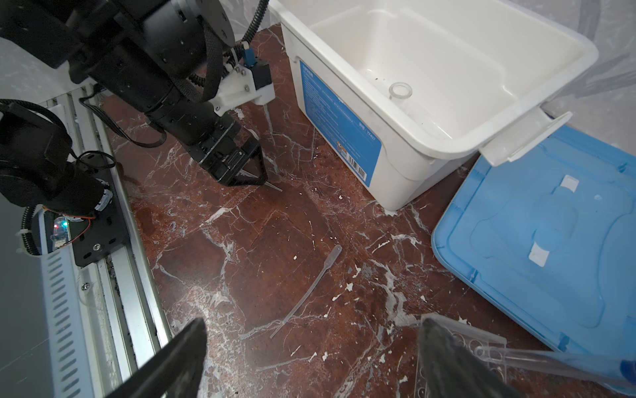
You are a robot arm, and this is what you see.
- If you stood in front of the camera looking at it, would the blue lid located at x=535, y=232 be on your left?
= yes
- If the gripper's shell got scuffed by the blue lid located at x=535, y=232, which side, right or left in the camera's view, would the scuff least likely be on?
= left
